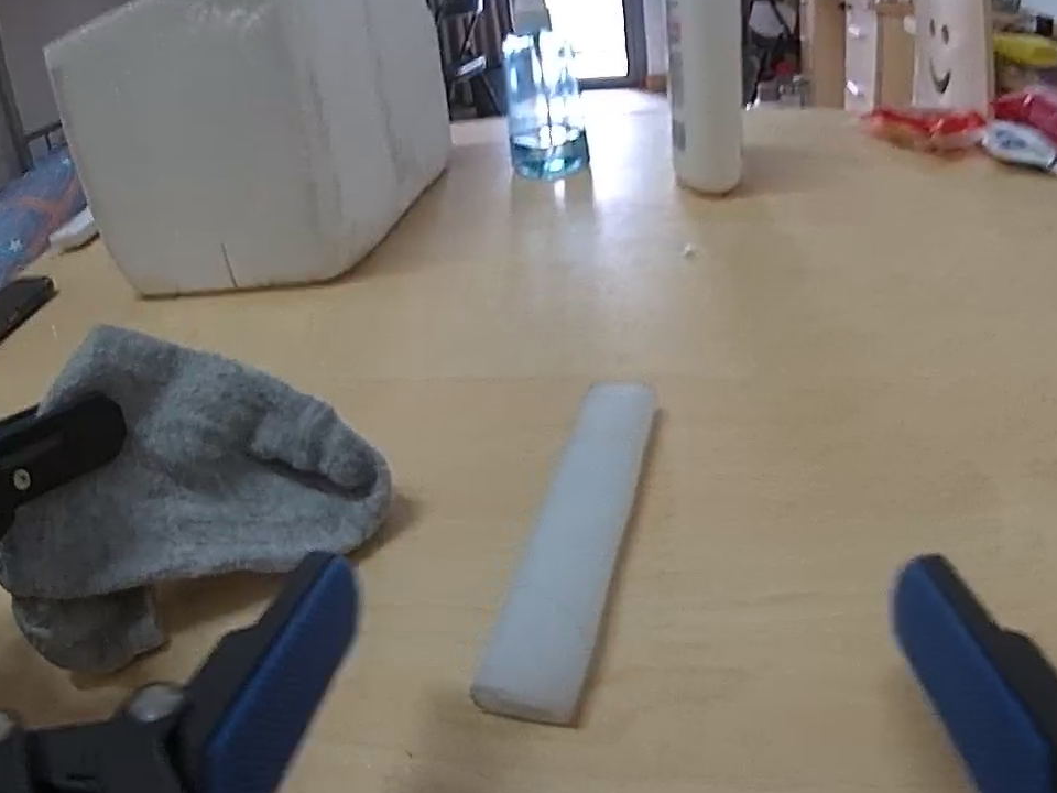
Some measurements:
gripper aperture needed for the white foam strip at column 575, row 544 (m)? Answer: 0.024
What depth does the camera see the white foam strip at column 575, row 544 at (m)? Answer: 0.162
